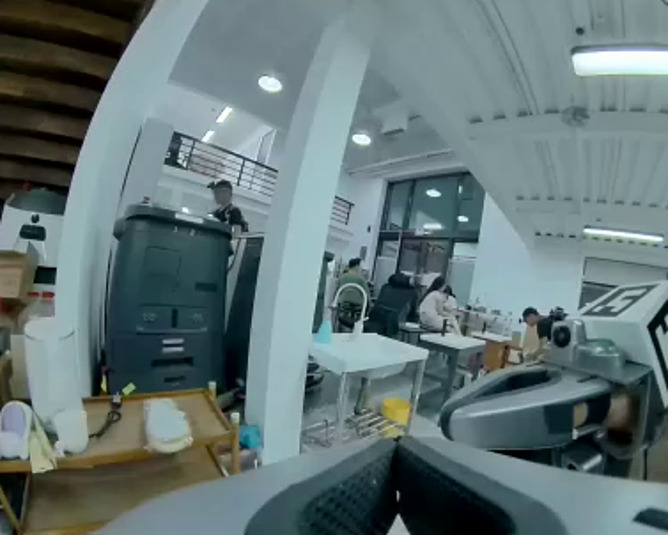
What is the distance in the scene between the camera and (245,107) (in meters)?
5.220

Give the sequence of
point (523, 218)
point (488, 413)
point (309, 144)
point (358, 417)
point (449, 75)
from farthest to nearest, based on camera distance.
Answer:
point (523, 218) → point (449, 75) → point (358, 417) → point (309, 144) → point (488, 413)

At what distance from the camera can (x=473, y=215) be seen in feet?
19.866

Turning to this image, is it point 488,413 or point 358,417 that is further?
point 358,417

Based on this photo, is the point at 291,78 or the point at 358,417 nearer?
the point at 358,417

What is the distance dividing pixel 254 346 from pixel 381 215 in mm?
7142

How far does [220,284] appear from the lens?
1.401 meters

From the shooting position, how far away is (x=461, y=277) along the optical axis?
5847mm

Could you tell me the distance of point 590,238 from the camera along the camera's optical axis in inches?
150.68

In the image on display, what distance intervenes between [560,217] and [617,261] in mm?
1893

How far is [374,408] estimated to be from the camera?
1.760 m

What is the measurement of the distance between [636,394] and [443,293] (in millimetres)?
4045

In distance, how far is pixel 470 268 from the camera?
5755mm

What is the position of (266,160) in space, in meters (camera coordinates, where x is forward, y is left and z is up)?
(6.513, 1.664, 2.591)

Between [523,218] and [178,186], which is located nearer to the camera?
[523,218]

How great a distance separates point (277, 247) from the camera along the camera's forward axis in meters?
1.246

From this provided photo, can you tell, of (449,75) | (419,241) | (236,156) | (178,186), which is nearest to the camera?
(449,75)

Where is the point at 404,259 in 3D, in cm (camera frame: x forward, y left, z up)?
(728.7, -195.0, 25.4)

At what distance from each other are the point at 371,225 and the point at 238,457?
24.007 ft

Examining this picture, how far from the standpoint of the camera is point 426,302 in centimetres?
361.1

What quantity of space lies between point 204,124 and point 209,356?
5911 mm

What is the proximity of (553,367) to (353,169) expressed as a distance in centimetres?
816.3

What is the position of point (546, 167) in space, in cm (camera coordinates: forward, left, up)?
(250.1, -241.8, 131.0)
